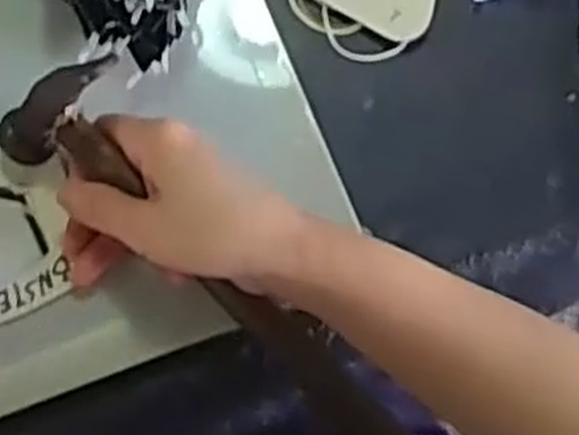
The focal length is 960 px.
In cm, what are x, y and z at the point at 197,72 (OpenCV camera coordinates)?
(-4.7, -7.5, 49.2)

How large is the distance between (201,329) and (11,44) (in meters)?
0.180

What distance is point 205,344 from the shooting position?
18.72 inches

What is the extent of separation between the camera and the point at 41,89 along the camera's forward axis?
432mm

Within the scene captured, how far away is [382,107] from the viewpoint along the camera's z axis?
51.9 cm

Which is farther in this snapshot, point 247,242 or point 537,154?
point 537,154

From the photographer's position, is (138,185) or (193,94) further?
(193,94)

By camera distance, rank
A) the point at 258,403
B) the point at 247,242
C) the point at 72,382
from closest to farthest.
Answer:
1. the point at 247,242
2. the point at 72,382
3. the point at 258,403

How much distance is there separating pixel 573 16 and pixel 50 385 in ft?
1.097

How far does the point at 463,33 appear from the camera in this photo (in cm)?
52.7

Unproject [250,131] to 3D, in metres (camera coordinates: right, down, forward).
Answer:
(-0.020, -0.044, 0.496)

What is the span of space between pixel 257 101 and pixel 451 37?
0.378 ft

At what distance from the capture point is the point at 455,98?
20.67 inches

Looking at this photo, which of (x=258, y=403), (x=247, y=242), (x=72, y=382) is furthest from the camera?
(x=258, y=403)

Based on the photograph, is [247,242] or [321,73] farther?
[321,73]

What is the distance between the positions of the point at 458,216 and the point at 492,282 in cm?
3.8

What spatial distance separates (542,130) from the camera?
52.1cm

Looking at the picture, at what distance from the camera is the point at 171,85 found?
491 millimetres

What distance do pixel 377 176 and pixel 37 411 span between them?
21.0 centimetres

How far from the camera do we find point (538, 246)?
20.07 inches

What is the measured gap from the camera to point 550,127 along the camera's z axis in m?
0.521

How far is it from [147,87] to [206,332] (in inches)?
5.01

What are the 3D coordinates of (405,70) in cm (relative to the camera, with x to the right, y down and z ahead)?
(6.2, -7.9, 52.2)
